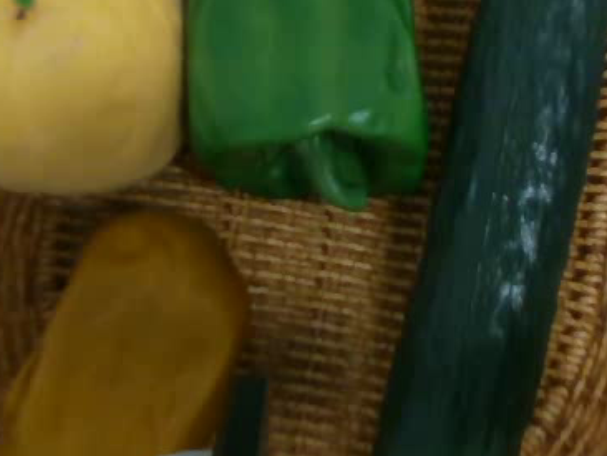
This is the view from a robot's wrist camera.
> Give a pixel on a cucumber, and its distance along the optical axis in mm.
x=513, y=203, 261 millimeters
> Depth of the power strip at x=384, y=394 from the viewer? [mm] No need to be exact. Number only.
No power strip in this image
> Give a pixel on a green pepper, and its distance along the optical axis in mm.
x=307, y=43, 254 millimeters
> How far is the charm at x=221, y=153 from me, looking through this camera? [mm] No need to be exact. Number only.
No charm in view
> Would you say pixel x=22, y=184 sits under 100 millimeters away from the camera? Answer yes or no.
No
